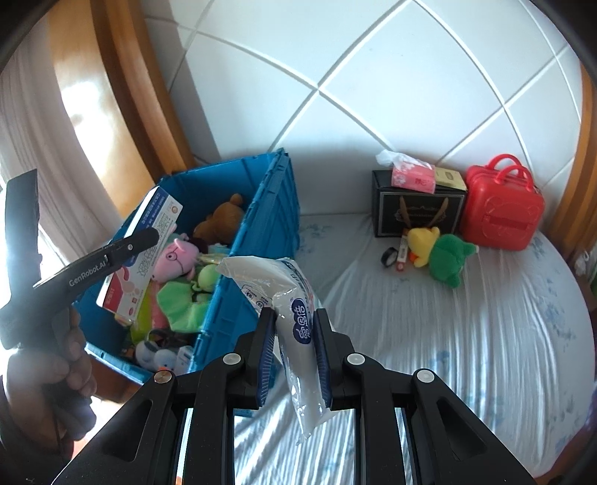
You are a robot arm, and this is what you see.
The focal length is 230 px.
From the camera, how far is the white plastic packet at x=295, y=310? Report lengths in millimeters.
Its depth is about 115 millimeters.

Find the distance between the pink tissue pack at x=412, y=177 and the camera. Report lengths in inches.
Its depth is about 19.6 inches.

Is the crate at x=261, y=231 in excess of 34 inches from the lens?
no

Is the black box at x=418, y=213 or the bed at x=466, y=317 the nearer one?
Going with the bed.

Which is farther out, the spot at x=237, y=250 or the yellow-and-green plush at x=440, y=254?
It's the yellow-and-green plush at x=440, y=254.

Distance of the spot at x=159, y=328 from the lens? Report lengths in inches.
The depth is 14.3 inches.

